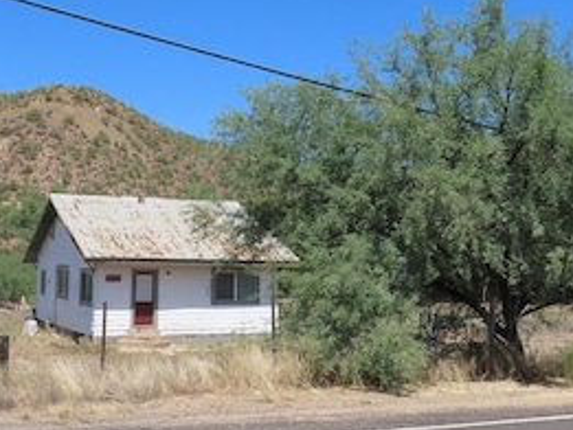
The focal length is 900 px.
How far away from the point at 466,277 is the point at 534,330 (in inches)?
409

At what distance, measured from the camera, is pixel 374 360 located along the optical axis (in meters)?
15.0

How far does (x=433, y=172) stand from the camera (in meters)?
15.3

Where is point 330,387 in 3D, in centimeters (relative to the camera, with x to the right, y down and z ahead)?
(74, 290, 1526)

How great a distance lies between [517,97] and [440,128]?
1.72m

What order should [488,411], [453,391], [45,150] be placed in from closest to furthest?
[488,411] < [453,391] < [45,150]

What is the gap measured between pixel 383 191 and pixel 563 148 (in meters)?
3.21

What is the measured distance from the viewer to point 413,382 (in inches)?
622

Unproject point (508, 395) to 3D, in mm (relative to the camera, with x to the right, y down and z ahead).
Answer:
(3741, 3054, 15344)

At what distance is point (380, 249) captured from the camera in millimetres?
15854

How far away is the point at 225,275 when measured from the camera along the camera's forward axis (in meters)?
31.7

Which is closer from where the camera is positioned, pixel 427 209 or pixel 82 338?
pixel 427 209

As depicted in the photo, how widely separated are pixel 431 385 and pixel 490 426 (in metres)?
4.72

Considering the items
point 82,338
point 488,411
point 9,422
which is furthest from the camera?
point 82,338

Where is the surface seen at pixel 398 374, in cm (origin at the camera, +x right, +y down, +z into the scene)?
(186, 265, 1508)

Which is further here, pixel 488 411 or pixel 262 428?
pixel 488 411

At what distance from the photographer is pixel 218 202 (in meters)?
17.8

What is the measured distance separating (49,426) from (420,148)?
27.0 ft

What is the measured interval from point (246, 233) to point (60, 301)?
17.7 m

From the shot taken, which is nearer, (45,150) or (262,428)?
(262,428)

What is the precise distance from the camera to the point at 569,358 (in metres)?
18.1

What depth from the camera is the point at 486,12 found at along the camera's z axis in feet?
56.3

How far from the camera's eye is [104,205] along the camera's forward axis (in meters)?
32.5
